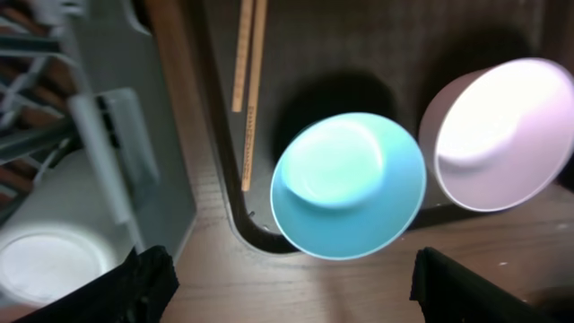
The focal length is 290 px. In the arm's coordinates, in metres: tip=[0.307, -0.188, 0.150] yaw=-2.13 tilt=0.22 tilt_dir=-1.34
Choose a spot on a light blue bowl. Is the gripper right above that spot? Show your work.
Light blue bowl: pixel (348, 183)
Spot straight below the gripper: (259, 146)
Gap right in the image ≈ 0.080 m
Gap up in the image ≈ -0.037 m
Image right, in the arm's axes = (cos(yaw), sin(yaw)) = (cos(-2.13), sin(-2.13)) = (-0.531, -0.848)
Image up, in the arm's axes = (-sin(yaw), cos(yaw)) = (0.848, -0.531)
Move = gap right × image right + gap up × image up = 0.080 × (-0.531, -0.848) + (-0.037) × (0.848, -0.531) = (-0.074, -0.048) m
Target = tip + move = (0.307, -0.188) + (-0.074, -0.048) = (0.233, -0.236) m
Length of the move = √((-0.074)² + (-0.048)²) = 0.088 m
Lined up (within 0.02 m)? 0.088 ≥ 0.02, so no
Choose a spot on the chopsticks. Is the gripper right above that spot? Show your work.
Chopsticks: pixel (254, 82)
Spot straight below the gripper: (259, 146)
Gap right in the image ≈ -0.003 m
Gap up in the image ≈ 0.052 m
Image right, in the arm's axes = (cos(yaw), sin(yaw)) = (cos(-2.13), sin(-2.13)) = (-0.531, -0.848)
Image up, in the arm's axes = (-sin(yaw), cos(yaw)) = (0.848, -0.531)
Move = gap right × image right + gap up × image up = -0.003 × (-0.531, -0.848) + 0.052 × (0.848, -0.531) = (0.046, -0.025) m
Target = tip + move = (0.307, -0.188) + (0.046, -0.025) = (0.353, -0.213) m
Length of the move = √(0.046² + (-0.025)²) = 0.052 m
Lined up (within 0.02 m)? 0.052 ≥ 0.02, so no
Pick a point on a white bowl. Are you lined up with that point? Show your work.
White bowl: pixel (498, 135)
Spot straight below the gripper: (259, 146)
Gap right in the image ≈ 0.218 m
Gap up in the image ≈ 0.008 m
Image right, in the arm's axes = (cos(yaw), sin(yaw)) = (cos(-2.13), sin(-2.13)) = (-0.531, -0.848)
Image up, in the arm's axes = (-sin(yaw), cos(yaw)) = (0.848, -0.531)
Move = gap right × image right + gap up × image up = 0.218 × (-0.531, -0.848) + 0.008 × (0.848, -0.531) = (-0.109, -0.189) m
Target = tip + move = (0.307, -0.188) + (-0.109, -0.189) = (0.198, -0.377) m
Length of the move = √((-0.109)² + (-0.189)²) = 0.218 m
Lined up (within 0.02 m)? 0.218 ≥ 0.02, so no
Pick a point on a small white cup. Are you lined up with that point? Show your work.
Small white cup: pixel (45, 264)
Spot straight below the gripper: (259, 146)
Gap right in the image ≈ -0.114 m
Gap up in the image ≈ -0.035 m
Image right, in the arm's axes = (cos(yaw), sin(yaw)) = (cos(-2.13), sin(-2.13)) = (-0.531, -0.848)
Image up, in the arm's axes = (-sin(yaw), cos(yaw)) = (0.848, -0.531)
Move = gap right × image right + gap up × image up = -0.114 × (-0.531, -0.848) + (-0.035) × (0.848, -0.531) = (0.031, 0.115) m
Target = tip + move = (0.307, -0.188) + (0.031, 0.115) = (0.338, -0.073) m
Length of the move = √(0.031² + 0.115²) = 0.119 m
Lined up (within 0.02 m)? 0.119 ≥ 0.02, so no
